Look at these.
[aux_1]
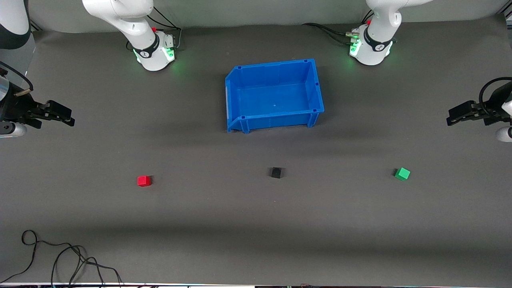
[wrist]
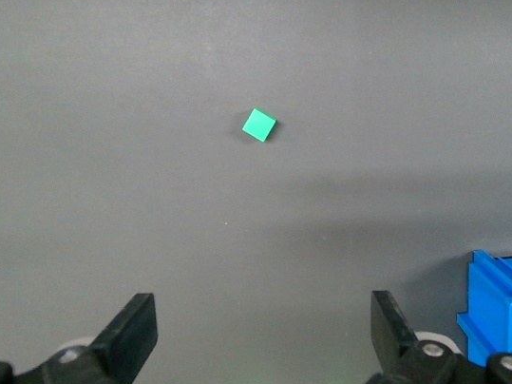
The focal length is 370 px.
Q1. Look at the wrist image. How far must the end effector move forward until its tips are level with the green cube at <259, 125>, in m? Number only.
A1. 0.385

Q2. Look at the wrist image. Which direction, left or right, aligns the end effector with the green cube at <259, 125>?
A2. left

